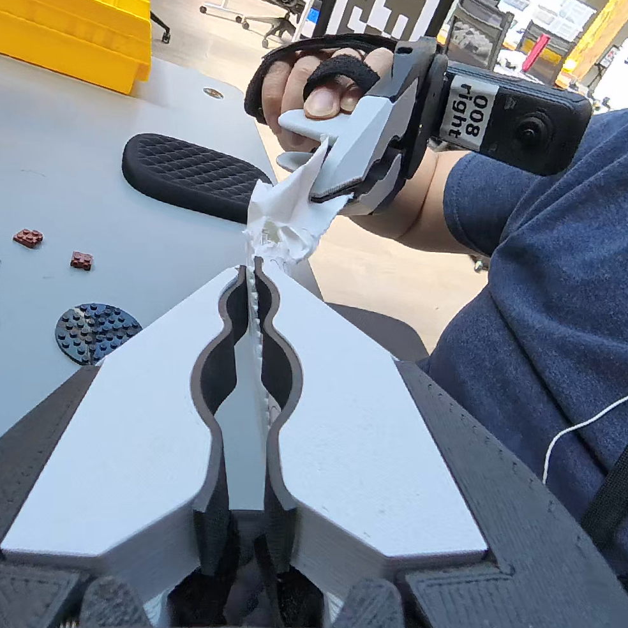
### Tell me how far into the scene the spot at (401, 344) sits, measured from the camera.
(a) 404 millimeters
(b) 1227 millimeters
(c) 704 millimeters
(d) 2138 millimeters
c

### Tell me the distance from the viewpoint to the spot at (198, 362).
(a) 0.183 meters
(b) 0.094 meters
b

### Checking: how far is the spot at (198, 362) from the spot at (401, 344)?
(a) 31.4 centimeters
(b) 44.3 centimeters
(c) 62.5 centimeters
c

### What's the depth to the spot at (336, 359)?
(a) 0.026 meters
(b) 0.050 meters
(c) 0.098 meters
c

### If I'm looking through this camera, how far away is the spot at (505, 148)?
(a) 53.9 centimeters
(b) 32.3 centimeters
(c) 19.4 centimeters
b

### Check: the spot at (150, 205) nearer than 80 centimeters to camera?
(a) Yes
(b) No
a

